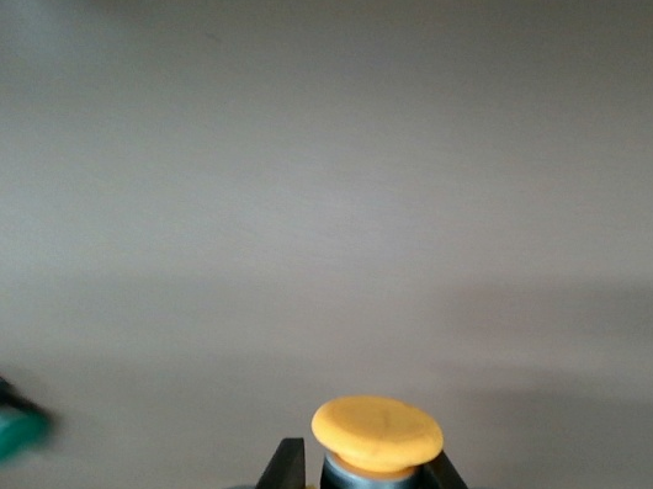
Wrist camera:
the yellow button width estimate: 3.6 centimeters
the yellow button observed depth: 12.5 centimeters
